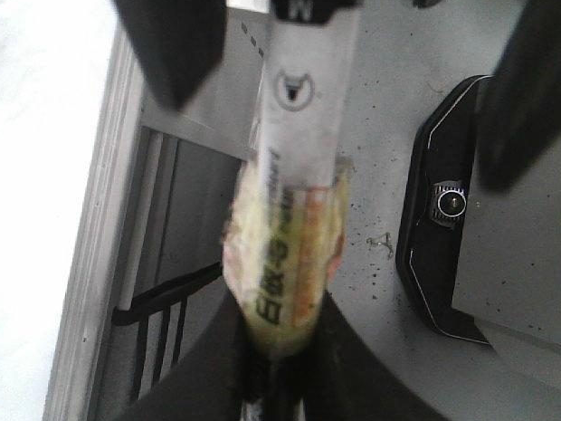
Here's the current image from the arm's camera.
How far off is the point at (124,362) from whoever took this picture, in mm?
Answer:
353
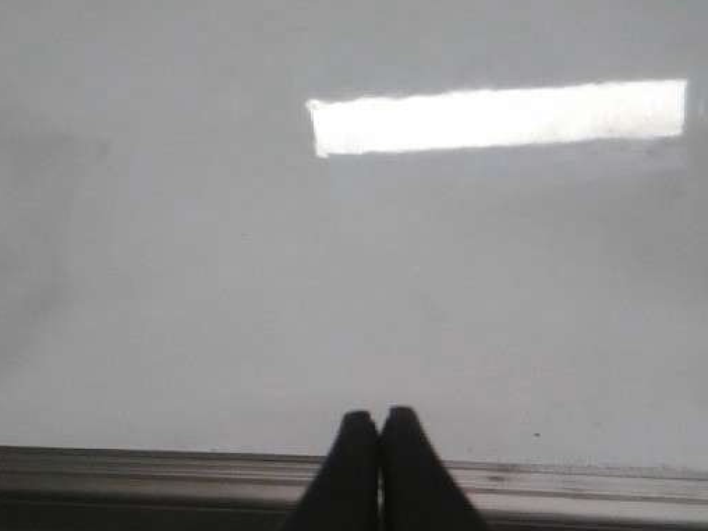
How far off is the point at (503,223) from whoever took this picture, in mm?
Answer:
281
